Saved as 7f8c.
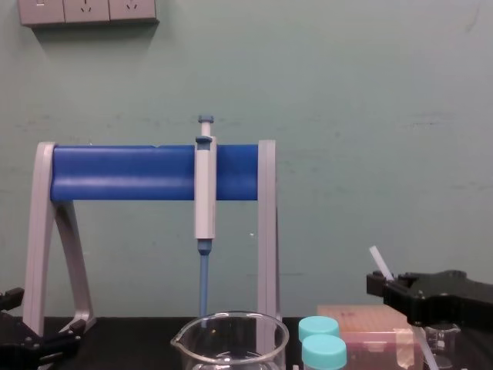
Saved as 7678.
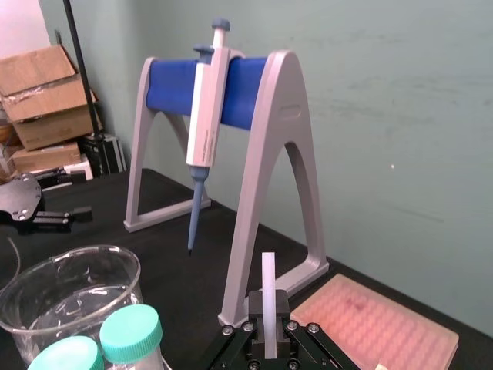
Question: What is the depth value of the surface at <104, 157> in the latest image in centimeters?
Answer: 114 centimeters

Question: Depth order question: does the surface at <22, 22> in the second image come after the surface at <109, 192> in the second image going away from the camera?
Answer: yes

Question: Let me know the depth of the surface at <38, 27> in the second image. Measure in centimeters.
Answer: 207 centimeters

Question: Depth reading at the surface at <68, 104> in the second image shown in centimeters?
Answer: 155 centimeters

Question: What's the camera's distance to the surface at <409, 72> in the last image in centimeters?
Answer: 54 centimeters

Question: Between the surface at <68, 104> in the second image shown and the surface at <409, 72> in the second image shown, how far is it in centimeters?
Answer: 160 centimeters

